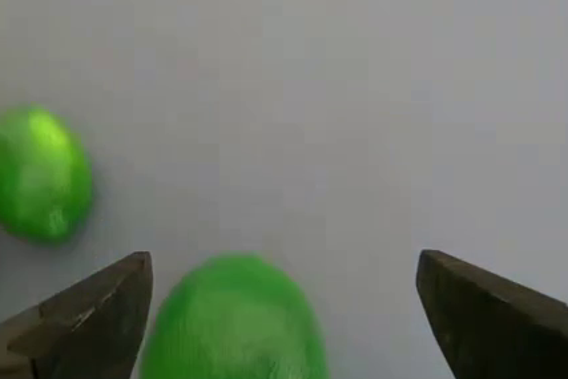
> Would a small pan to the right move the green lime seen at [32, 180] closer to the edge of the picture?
yes
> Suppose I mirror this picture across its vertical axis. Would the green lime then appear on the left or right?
right
